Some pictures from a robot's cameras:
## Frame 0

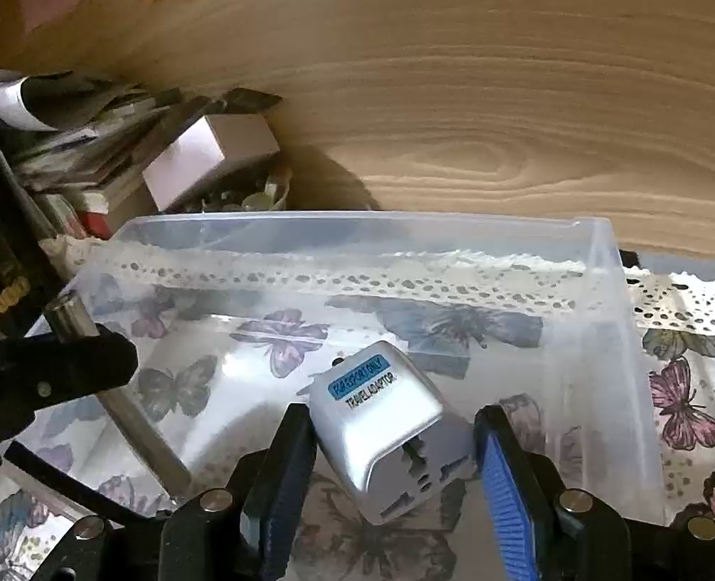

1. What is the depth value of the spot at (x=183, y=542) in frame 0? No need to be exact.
6 cm, roughly.
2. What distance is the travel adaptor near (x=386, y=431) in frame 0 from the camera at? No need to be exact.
About 9 cm from the camera.
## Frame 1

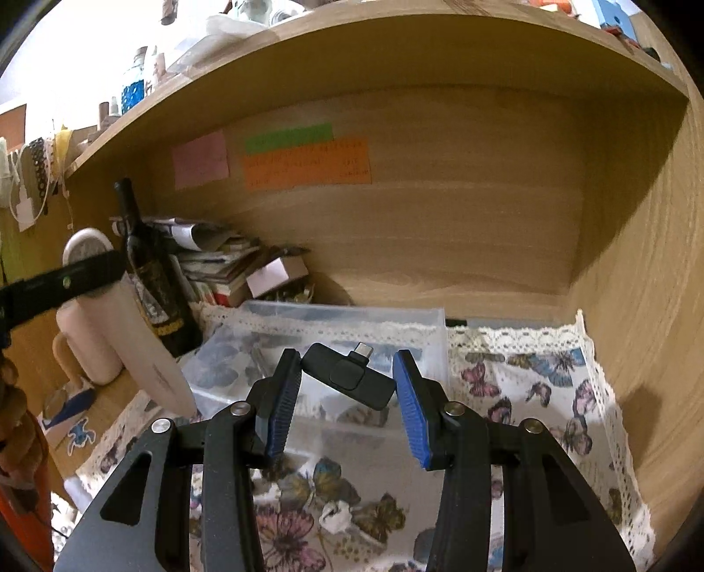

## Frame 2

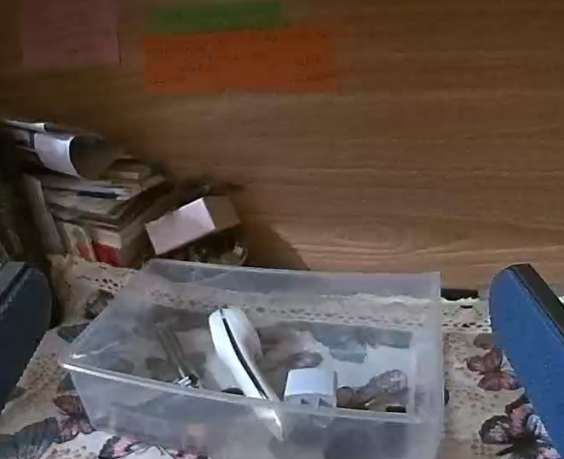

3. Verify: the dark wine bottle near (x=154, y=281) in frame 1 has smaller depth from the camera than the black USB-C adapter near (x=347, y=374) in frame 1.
no
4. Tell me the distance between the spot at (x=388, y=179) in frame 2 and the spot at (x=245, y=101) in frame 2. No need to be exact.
Looks like 16 cm.
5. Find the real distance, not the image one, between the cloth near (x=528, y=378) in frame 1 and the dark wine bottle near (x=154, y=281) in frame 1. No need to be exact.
It comes to 51 cm.
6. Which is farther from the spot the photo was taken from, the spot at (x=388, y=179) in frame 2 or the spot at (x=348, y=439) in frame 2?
The spot at (x=388, y=179) in frame 2 is the farther one.
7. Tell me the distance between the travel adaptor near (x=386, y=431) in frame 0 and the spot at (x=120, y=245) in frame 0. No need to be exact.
Best guess: 21 cm.
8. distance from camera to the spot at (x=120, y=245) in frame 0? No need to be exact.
Roughly 23 cm from the viewpoint.
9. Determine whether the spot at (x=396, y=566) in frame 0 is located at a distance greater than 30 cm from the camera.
no
